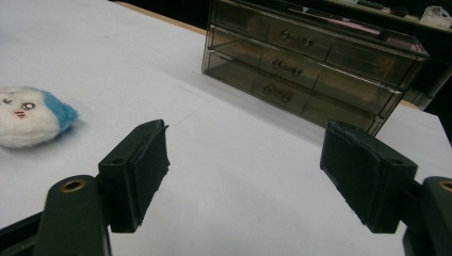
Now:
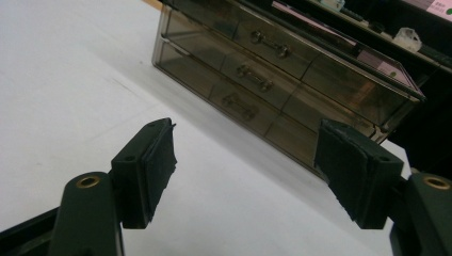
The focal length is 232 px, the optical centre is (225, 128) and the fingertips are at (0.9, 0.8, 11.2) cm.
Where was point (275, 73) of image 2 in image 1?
[303, 60]
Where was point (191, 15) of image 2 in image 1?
[230, 28]
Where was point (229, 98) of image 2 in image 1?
[269, 87]
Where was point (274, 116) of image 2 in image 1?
[307, 97]
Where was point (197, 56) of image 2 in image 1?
[239, 59]
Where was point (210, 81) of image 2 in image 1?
[251, 77]
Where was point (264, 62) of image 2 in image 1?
[294, 53]
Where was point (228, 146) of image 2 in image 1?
[273, 123]
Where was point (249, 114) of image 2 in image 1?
[286, 97]
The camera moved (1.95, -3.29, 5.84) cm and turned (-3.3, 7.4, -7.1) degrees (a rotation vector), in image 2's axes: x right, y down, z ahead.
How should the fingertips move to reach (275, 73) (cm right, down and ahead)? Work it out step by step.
In image 1: (303, 60)
Lens distortion: small
With the camera's turn undone = (303, 60) rotated by (3.3, -7.4, 7.1) degrees = (280, 56)
Parallax in y = 56 − 73 = -17 px
Pixels from centre = 56 − 128 = -72 px
Depth = (focal length × move down − pixels from centre × move ahead) ÷ parallax = (232 × (-3.29) − (-72) × 5.84) ÷ (-17) = (-763.28 − (-420.48)) ÷ (-17) = -342.8 ÷ (-17) = 20.2 cm
Right of the camera = (x − centre x) × depth ÷ focal length = (275 − 225) × 20.2 ÷ 232 = 4.4 cm
Down from the camera = (y − centre y) × depth ÷ focal length = (73 − 128) × 20.2 ÷ 232 = -4.8 cm
From the fingertips = (right, down, depth) − fingertips = (4.4, -4.8, 20.2) − (0.9, 0.8, 11.2) = (3.5, -5.6, 9.0) cm
Between the fingers? no
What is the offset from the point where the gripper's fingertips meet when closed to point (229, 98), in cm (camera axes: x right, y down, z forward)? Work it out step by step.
In image 1: (269, 87)
Lens distortion: small
With the camera's turn undone = (269, 87) rotated by (3.3, -7.4, 7.1) degrees = (244, 78)
Parallax in y = 78 − 98 = -20 px
Pixels from centre = 78 − 128 = -50 px
Depth = (focal length × move down − pixels from centre × move ahead) ÷ parallax = (232 × (-3.29) − (-50) × 5.84) ÷ (-20) = (-763.28 − (-292)) ÷ (-20) = -471.28 ÷ (-20) = 23.6 cm
Right of the camera = (x − centre x) × depth ÷ focal length = (229 − 225) × 23.6 ÷ 232 = 0.4 cm
Down from the camera = (y − centre y) × depth ÷ focal length = (98 − 128) × 23.6 ÷ 232 = -3.1 cm
From the fingertips = (right, down, depth) − fingertips = (0.4, -3.1, 23.6) − (0.9, 0.8, 11.2) = (-0.5, -3.9, 12.4) cm
Between the fingers? no
